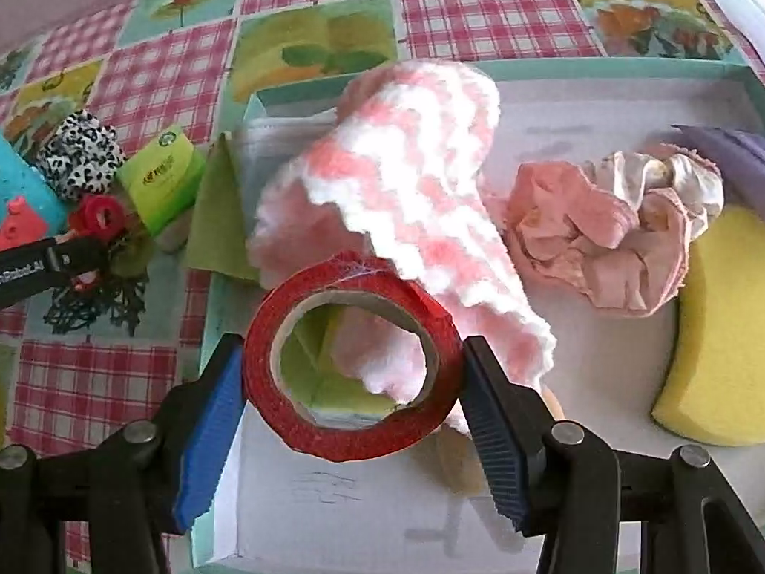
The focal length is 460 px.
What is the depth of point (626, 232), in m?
0.142
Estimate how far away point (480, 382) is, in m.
0.092
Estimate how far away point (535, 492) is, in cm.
6.3
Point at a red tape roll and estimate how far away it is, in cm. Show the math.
Pixel: (349, 278)
Opposite edges: (287, 280), (416, 442)
Apparent span = sqrt((416 - 287)**2 + (442 - 280)**2) = 207 px
Physical span ~ 5.3 cm
Distance = focal length * physical span / apparent span = 460 * 5.3 / 207 = 11.8 cm
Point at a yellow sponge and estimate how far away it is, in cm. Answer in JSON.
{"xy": [704, 402], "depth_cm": 11.7}
